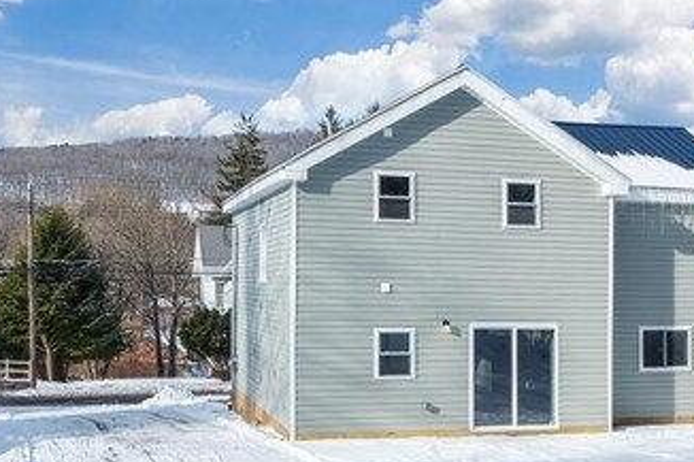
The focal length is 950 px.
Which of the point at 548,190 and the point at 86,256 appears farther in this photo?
the point at 86,256

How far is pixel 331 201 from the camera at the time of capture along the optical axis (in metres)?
17.2

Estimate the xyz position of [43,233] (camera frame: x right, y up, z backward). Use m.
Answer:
(-12.45, -0.10, -38.90)

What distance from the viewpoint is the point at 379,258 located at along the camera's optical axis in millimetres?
17279

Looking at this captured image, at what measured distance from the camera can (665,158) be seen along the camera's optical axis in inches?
817

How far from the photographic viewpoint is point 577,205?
18.3m

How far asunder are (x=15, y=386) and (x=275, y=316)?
22.6 m

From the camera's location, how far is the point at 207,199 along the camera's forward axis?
65.4 meters

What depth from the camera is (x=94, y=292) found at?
1595 inches

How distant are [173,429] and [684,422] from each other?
34.7 feet

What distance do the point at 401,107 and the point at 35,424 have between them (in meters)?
11.1

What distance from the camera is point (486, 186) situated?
17.9 m

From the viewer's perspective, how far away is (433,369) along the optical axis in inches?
682

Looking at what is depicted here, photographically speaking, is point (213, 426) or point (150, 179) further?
point (150, 179)

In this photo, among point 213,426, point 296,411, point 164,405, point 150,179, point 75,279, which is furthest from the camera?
point 150,179

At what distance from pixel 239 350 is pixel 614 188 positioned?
31.1 ft

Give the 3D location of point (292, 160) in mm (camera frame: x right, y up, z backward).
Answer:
(-969, 1247, -16975)

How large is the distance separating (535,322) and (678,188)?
4.33 metres

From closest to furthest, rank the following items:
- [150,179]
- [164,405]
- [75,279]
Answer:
1. [164,405]
2. [75,279]
3. [150,179]

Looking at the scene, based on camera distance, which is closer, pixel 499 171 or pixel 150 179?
pixel 499 171

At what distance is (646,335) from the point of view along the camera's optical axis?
63.1 ft

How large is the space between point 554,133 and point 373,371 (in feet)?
18.6

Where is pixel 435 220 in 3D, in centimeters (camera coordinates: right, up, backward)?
(164, 19, -1763)
